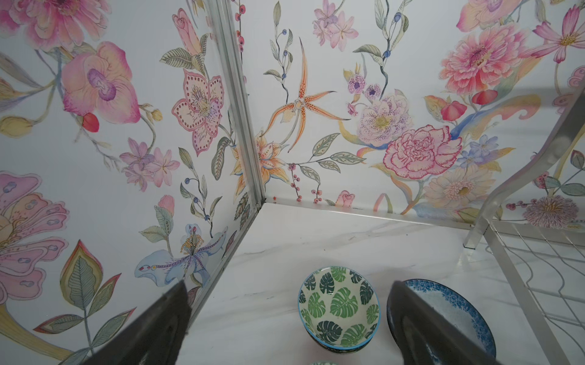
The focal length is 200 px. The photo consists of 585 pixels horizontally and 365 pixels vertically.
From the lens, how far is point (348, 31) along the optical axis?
1.357 feet

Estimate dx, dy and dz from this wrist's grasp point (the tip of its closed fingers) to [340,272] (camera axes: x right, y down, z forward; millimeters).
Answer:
(88, 105, 264)

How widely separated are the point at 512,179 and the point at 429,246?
0.635 feet

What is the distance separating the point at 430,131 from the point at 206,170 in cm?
51.0

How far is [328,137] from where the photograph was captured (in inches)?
20.97

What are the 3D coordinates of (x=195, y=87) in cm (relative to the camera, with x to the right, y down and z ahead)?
(-18.8, -16.9, 40.9)

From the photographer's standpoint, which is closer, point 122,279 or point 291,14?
point 122,279

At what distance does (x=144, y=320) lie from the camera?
0.234 feet

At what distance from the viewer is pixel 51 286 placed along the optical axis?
236 mm

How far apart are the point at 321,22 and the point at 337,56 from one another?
0.224 ft

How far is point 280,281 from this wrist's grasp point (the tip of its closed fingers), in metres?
0.36

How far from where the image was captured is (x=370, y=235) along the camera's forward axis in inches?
19.26

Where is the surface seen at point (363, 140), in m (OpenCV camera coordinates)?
(0.185, -0.087, 0.512)

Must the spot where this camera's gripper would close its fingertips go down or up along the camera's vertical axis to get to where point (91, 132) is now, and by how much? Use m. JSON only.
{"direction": "up", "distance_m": 0.104}

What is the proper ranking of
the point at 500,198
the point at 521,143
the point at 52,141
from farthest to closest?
the point at 521,143, the point at 500,198, the point at 52,141

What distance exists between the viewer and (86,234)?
0.26m

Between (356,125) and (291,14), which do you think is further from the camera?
(356,125)

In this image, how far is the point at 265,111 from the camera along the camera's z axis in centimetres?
54.4

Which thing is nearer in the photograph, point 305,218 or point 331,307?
point 331,307

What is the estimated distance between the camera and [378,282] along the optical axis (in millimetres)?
398

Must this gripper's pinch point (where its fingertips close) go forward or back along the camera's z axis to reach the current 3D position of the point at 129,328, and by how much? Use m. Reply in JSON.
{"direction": "back", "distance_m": 0.027}

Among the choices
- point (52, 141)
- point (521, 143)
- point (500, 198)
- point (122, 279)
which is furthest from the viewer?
point (521, 143)

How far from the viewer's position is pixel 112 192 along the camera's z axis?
28.5 centimetres

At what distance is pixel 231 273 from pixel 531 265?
1.946 ft

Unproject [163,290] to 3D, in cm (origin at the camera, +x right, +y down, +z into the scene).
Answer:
(-23.3, 19.5, 37.8)

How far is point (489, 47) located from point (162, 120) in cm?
58.8

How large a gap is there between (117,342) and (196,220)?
0.41 metres
